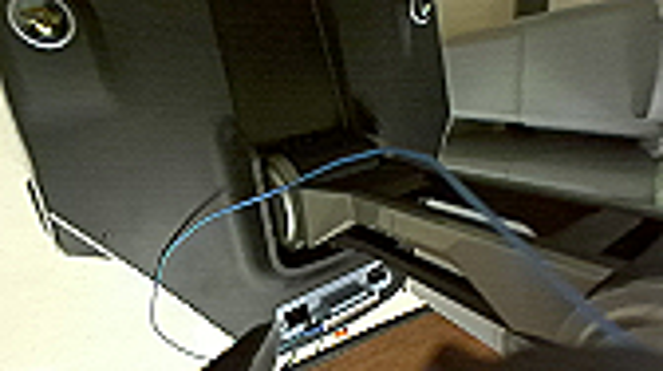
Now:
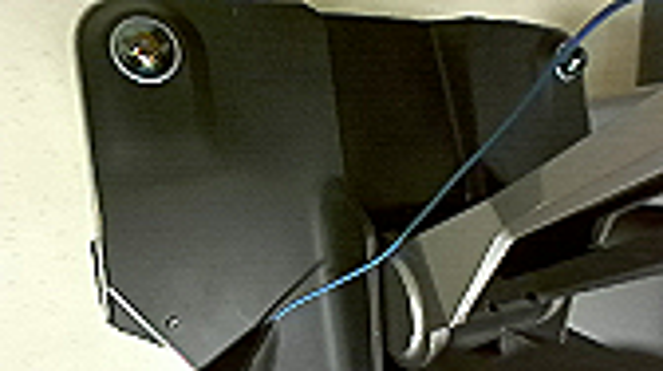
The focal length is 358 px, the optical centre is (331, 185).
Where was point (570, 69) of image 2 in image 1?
[423, 12]
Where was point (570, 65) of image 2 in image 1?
[423, 8]
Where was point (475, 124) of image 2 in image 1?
[344, 65]
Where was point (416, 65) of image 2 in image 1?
[294, 15]
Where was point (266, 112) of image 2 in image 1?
[159, 67]
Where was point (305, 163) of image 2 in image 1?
[199, 107]
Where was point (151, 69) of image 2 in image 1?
[51, 35]
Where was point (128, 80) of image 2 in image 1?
[31, 46]
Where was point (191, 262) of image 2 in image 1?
[114, 190]
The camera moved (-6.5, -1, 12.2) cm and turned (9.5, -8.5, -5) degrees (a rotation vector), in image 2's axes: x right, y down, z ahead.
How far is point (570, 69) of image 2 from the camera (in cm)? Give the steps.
Same point in image 1: (423, 12)
Lens distortion: small
With the camera's turn undone = (423, 12) rotated by (-9.5, 8.5, 5) degrees = (487, 84)
Disparity in x = 487 - 570 = -83 px
Pixels from centre = 487 - 331 = 156 px
Depth = (focal length * move right - pixels from centre * move ahead) / disparity = (358 * (-6.5) - 156 * 12.2) / (-83) = (-2327 - 1903.2) / (-83) = -4230.2 / (-83) = 51.0 cm
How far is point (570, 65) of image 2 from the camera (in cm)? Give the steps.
Same point in image 1: (423, 8)
Lens distortion: small
With the camera's turn undone = (423, 8) rotated by (-9.5, 8.5, 5) degrees = (487, 80)
Disparity in x = 487 - 570 = -83 px
Pixels from centre = 487 - 331 = 156 px
Depth = (focal length * move right - pixels from centre * move ahead) / disparity = (358 * (-6.5) - 156 * 12.2) / (-83) = (-2327 - 1903.2) / (-83) = -4230.2 / (-83) = 51.0 cm
